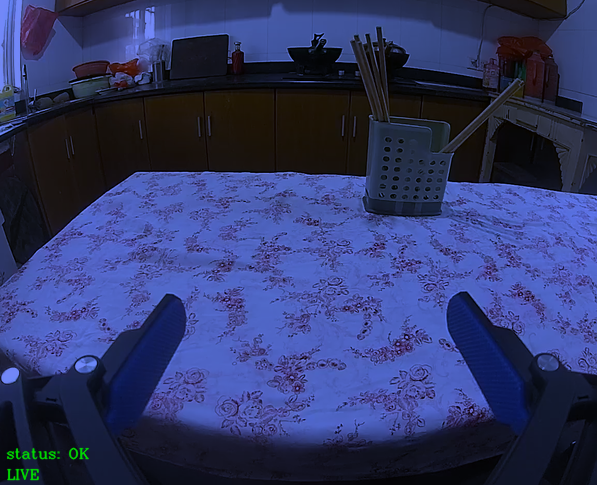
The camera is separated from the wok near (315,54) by 147.7 centimeters.
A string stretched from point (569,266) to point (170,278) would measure 53.6 centimeters.
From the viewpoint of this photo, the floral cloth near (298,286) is 33.6 centimeters away.
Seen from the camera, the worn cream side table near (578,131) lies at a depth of 71.5 centimeters.
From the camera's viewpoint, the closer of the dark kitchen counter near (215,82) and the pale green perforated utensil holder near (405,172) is the pale green perforated utensil holder.
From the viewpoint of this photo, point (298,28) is 173.2 centimeters away.
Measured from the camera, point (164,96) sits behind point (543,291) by 117.3 centimeters.
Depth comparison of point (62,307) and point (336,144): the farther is point (336,144).
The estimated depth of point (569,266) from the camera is 33.8 centimeters.
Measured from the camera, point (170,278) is 33.9 centimeters away.
